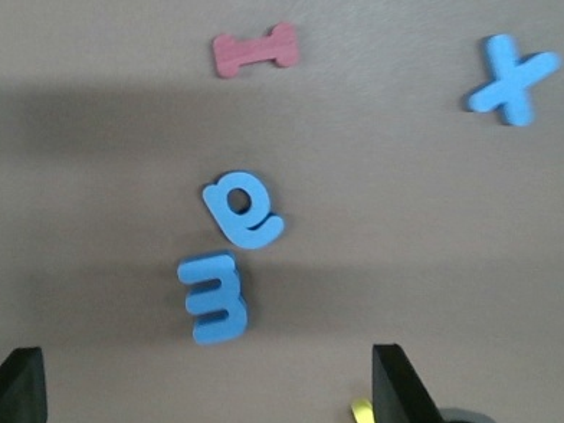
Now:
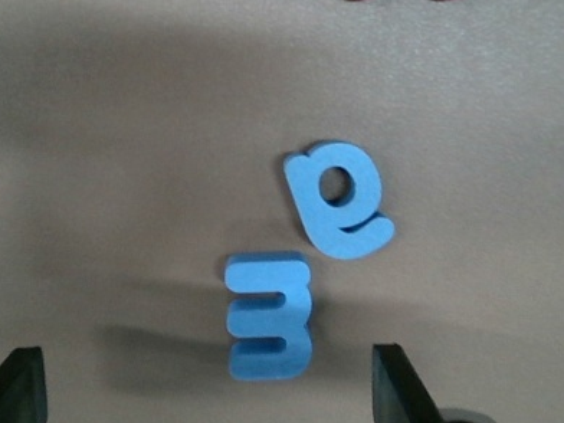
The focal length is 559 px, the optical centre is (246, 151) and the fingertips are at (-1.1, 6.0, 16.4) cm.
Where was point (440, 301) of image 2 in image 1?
[328, 265]
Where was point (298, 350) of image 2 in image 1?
[237, 315]
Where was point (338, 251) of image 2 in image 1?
[249, 243]
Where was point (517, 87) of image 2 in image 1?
[348, 113]
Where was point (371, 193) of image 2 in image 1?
[263, 201]
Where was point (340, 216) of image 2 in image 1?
[245, 220]
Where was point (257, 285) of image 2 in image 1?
[201, 276]
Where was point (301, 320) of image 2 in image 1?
[235, 294]
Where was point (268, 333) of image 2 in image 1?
[215, 307]
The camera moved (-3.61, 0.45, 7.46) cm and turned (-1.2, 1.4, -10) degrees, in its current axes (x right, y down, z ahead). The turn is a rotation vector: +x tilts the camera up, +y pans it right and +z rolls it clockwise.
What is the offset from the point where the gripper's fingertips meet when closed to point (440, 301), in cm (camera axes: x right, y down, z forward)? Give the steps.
In image 1: (328, 265)
Lens distortion: small
Without the rotation = (328, 265) rotated by (1.2, -1.4, 10) degrees = (294, 264)
Parallax in x = 294 - 440 = -146 px
Pixels from centre = 294 - 246 = 48 px
Depth = (focal length * move right - pixels from centre * move ahead) / parallax = (559 * (-3.61) - 48 * 7.46) / (-146) = (-2017.99 - 358.08) / (-146) = -2376.07 / (-146) = 16.3 cm
Right of the camera = (x - centre x) * depth / focal length = (440 - 246) * 16.3 / 559 = 5.7 cm
Down from the camera = (y - centre y) * depth / focal length = (301 - 151) * 16.3 / 559 = 4.4 cm
Offset = (right, down, depth) - fingertips = (5.7, 4.4, 16.3) - (-1.1, 6.0, 16.4) = (6.8, -1.6, -0.1) cm
Would the fingertips close on that exact spot? no
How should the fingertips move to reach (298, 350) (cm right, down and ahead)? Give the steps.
In image 1: (237, 315)
Lens distortion: small
Without the rotation = (237, 315) rotated by (1.2, -1.4, 10) degrees = (196, 297)
Parallax in x = 196 - 298 = -102 px
Pixels from centre = 196 - 246 = -50 px
Depth = (focal length * move right - pixels from centre * move ahead) / parallax = (559 * (-3.61) - (-50) * 7.46) / (-102) = (-2017.99 - (-373)) / (-102) = -1644.99 / (-102) = 16.1 cm
Right of the camera = (x - centre x) * depth / focal length = (298 - 246) * 16.1 / 559 = 1.5 cm
Down from the camera = (y - centre y) * depth / focal length = (350 - 151) * 16.1 / 559 = 5.7 cm
Offset = (right, down, depth) - fingertips = (1.5, 5.7, 16.1) - (-1.1, 6.0, 16.4) = (2.6, -0.3, -0.3) cm
Would the fingertips close on that exact spot? maybe
